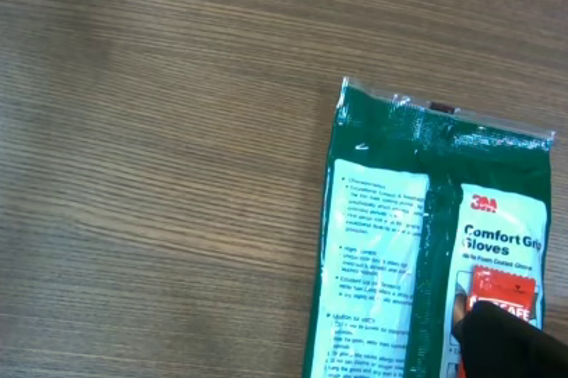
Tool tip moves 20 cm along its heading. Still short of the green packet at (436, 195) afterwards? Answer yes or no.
No.
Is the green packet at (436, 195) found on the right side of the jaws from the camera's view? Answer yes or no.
Yes.
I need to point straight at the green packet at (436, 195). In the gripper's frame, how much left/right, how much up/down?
Right: 10.8 cm / down: 4.6 cm.
